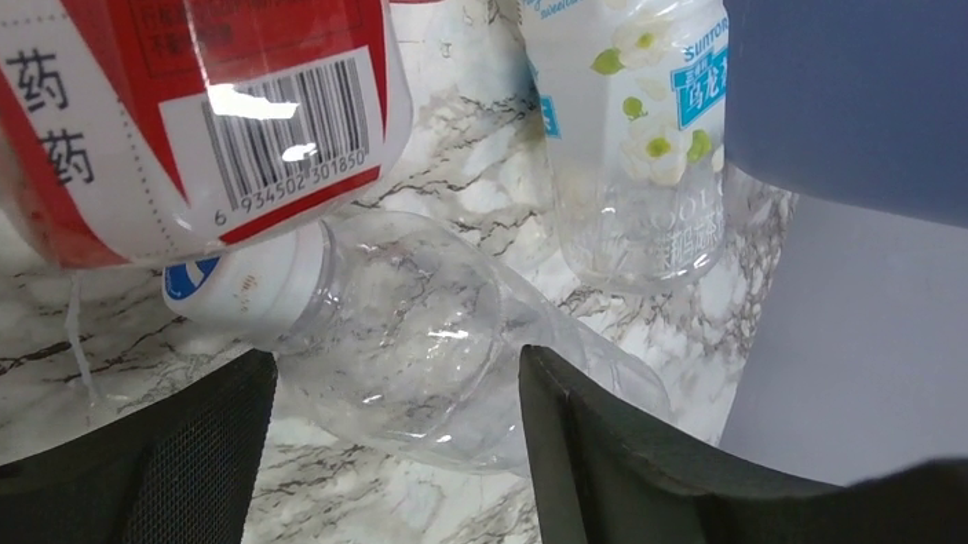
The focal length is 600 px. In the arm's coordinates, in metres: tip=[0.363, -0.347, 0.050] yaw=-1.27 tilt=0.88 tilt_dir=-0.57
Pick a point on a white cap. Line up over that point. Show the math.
White cap: at (244, 289)
Where the gripper would land: (301, 309)
Offset right in the picture ≈ -0.038 m
Offset up in the picture ≈ 0.029 m
Picture right, in the arm's axes = (cos(yaw), sin(yaw)) = (cos(-1.27), sin(-1.27)) = (0.296, -0.955)
Picture up, in the arm's axes = (-sin(yaw), cos(yaw)) = (0.955, 0.296)
Move = offset right × picture right + offset up × picture up = -0.038 × (0.296, -0.955) + 0.029 × (0.955, 0.296) = (0.016, 0.045) m
Target = tip + move = (0.363, -0.347) + (0.016, 0.045) = (0.379, -0.302) m
Distance to move = √(0.016² + 0.045²) = 0.048 m
Lined up before moving (within 0.02 m)? 0.048 ≥ 0.02, so no
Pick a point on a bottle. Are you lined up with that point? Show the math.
Bottle: at (621, 10)
Where the gripper would land: (301, 309)
Offset right in the picture ≈ 0.079 m
Offset up in the picture ≈ 0.083 m
Picture right, in the arm's axes = (cos(yaw), sin(yaw)) = (cos(-1.27), sin(-1.27)) = (0.296, -0.955)
Picture up, in the arm's axes = (-sin(yaw), cos(yaw)) = (0.955, 0.296)
Move = offset right × picture right + offset up × picture up = 0.079 × (0.296, -0.955) + 0.083 × (0.955, 0.296) = (0.103, -0.051) m
Target = tip + move = (0.363, -0.347) + (0.103, -0.051) = (0.466, -0.398) m
Distance to move = √(0.103² + (-0.051)²) = 0.115 m
Lined up (within 0.02 m)? 0.115 ≥ 0.02, so no
